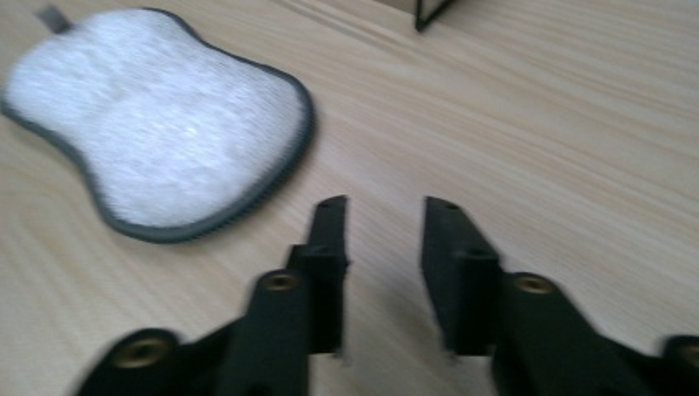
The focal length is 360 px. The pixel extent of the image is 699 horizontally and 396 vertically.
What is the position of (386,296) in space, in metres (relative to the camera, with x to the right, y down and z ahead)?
(0.013, 0.034, 0.126)

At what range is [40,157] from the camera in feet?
0.57

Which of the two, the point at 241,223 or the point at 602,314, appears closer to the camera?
the point at 602,314

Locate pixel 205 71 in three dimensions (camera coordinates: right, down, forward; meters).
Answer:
(-0.068, -0.060, 0.169)

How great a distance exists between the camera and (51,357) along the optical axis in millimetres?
126

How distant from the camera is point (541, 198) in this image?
0.14 m

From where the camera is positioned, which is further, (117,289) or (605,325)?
(117,289)

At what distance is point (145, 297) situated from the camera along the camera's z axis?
0.437 ft

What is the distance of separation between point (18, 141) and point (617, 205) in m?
0.28

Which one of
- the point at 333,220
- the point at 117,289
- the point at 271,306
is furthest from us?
the point at 117,289

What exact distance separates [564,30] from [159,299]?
225mm

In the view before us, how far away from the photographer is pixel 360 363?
11.6 cm

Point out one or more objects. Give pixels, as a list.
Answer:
- basket (429, 14)

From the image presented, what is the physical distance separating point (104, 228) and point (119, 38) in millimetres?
104

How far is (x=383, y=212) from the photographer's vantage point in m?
0.14

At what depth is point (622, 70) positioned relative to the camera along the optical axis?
0.17 meters

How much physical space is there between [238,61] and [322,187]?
0.08m

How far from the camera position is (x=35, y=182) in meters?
0.17
